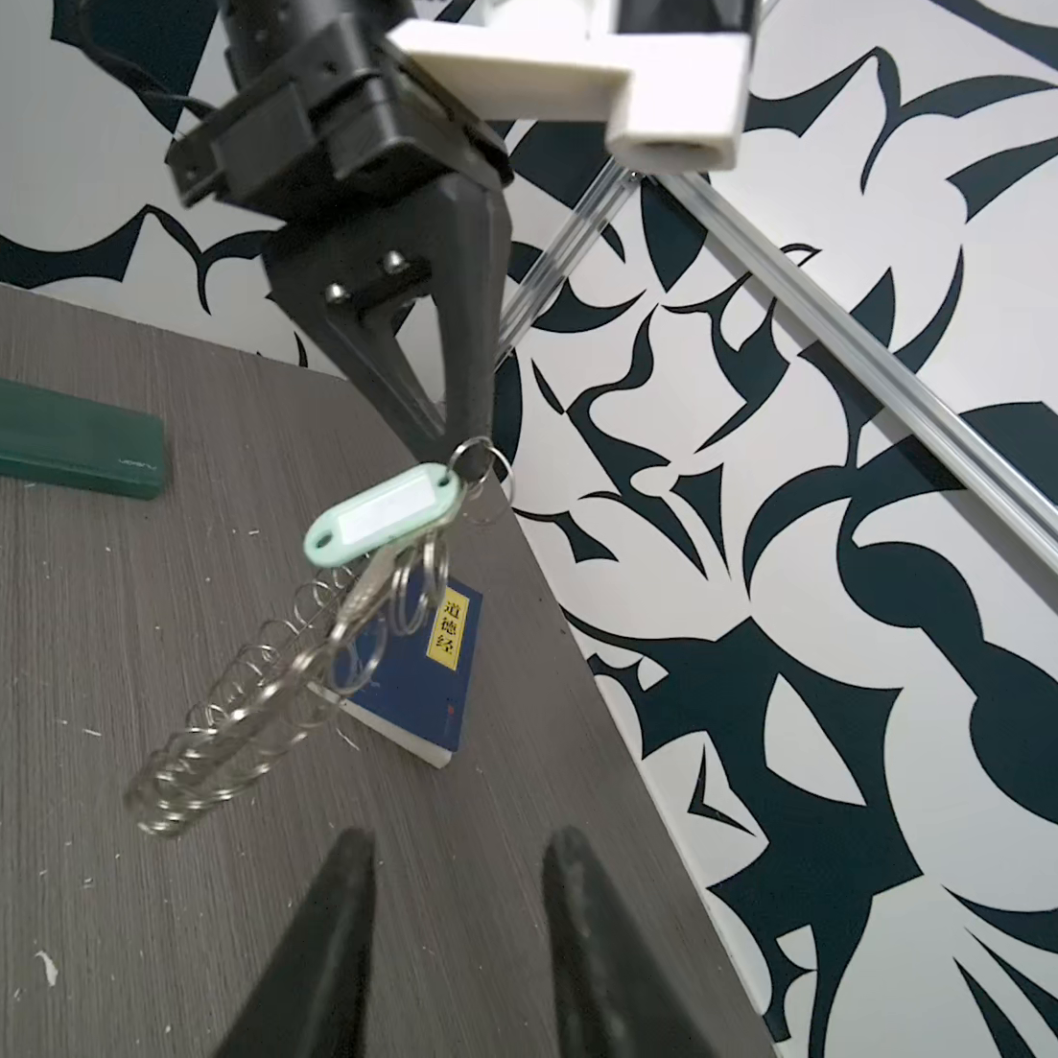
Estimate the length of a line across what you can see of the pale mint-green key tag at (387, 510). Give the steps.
Physical span ≈ 4.8 cm
Edge pixels: (304, 548), (459, 479)
Span in pixels = √((459 − 304)² + (548 − 479)²) = 170 px
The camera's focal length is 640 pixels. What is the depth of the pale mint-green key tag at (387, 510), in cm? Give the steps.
Distance = focal length × physical span ÷ span in pixels = 640 × 4.8 ÷ 170 = 18.1 cm
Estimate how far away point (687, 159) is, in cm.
16.7
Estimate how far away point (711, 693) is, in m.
0.667
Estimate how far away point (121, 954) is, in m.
0.333
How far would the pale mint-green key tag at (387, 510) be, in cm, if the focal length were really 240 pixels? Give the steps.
Distance = focal length × physical span ÷ span in pixels = 240 × 4.8 ÷ 170 = 6.8 cm
